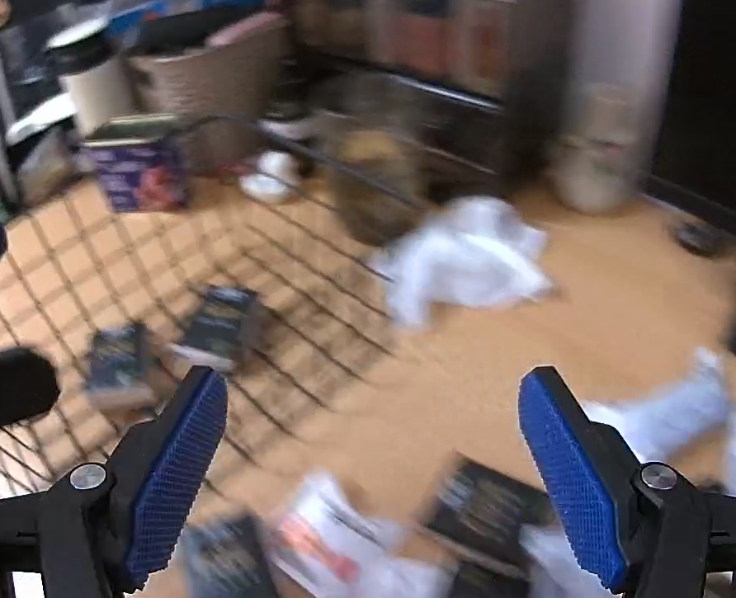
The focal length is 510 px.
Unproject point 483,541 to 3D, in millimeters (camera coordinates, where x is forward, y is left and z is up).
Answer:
(230, -57, -122)

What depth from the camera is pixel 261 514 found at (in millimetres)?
268

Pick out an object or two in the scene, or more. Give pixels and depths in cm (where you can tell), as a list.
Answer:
- crumpled white cloth (464, 256): 36.1 cm
- woven bin (217, 82): 43.8 cm
- wire basket (143, 247)

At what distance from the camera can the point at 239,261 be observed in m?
0.420

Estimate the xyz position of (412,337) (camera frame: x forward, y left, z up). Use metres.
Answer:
(0.353, -0.031, -0.027)

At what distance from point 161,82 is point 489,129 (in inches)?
12.20

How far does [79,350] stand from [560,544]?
0.358 m

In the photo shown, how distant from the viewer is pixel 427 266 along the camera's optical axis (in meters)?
0.356

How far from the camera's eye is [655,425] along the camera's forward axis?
25.4 centimetres

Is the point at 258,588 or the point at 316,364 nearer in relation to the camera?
the point at 258,588

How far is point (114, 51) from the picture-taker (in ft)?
1.431

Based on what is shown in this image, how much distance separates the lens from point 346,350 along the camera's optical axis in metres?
0.348

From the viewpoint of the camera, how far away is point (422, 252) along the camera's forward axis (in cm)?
36.9

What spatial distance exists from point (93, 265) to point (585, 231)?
45.0cm

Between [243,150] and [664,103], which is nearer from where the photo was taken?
[664,103]

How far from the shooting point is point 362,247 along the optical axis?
42.1 centimetres

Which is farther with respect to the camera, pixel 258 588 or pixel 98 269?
pixel 98 269

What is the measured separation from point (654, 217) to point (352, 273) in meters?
0.292
